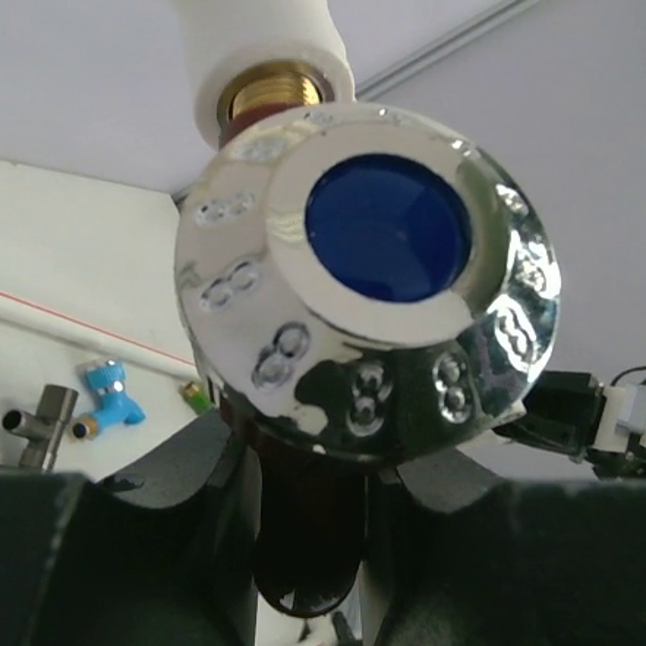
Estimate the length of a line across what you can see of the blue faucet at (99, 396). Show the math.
Real span ~ 6.9 cm
Edge pixels: (89, 365), (109, 425)
Span in the image = sqrt((109 - 89)**2 + (425 - 365)**2) = 63 px
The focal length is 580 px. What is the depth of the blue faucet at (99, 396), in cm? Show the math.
Distance = focal length * real span / span in the image = 580 * 6.9 / 63 = 63.5 cm
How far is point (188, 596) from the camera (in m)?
0.063
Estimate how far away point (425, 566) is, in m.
0.054
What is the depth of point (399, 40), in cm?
88.0
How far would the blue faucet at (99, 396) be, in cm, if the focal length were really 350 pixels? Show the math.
Distance = focal length * real span / span in the image = 350 * 6.9 / 63 = 38.3 cm
